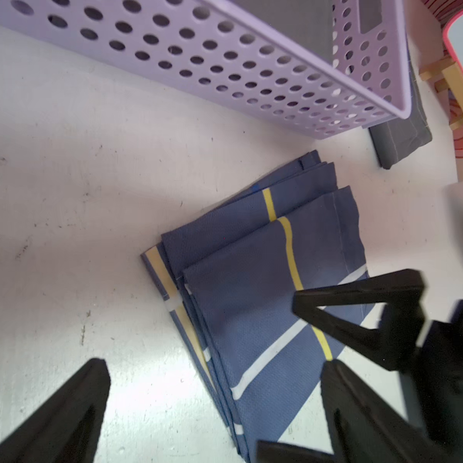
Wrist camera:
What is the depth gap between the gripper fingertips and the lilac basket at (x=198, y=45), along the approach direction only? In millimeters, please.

112mm in the pointing direction.

